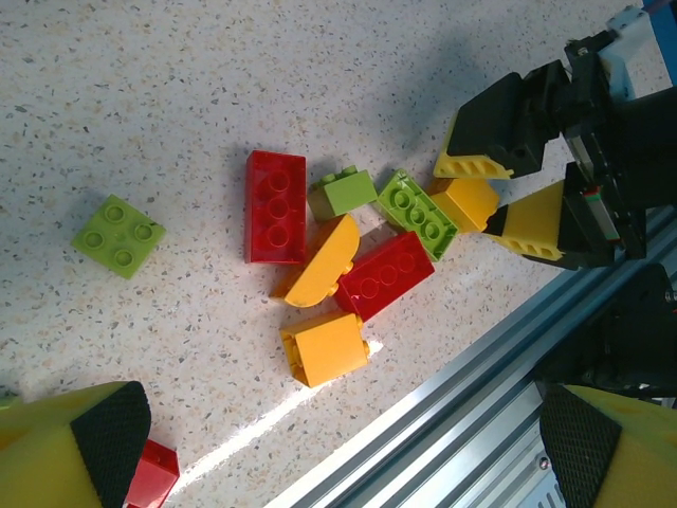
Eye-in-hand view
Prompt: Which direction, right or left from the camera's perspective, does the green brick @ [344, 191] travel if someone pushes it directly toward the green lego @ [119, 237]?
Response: left

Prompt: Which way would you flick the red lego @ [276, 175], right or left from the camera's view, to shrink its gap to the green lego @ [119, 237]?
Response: left

